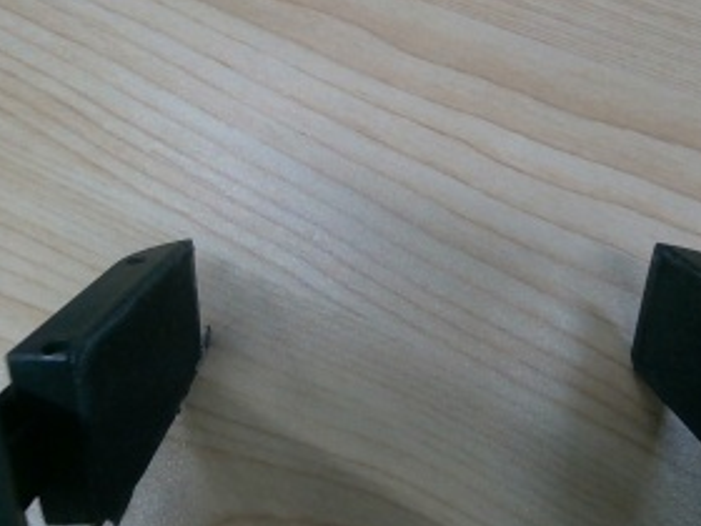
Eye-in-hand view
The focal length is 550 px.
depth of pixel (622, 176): 12 centimetres
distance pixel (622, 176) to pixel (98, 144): 12 centimetres
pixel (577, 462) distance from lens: 10 centimetres
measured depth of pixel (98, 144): 13 centimetres
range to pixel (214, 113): 13 centimetres
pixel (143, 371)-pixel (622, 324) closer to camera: pixel (143, 371)
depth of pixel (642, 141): 12 centimetres
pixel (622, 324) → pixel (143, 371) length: 9 centimetres
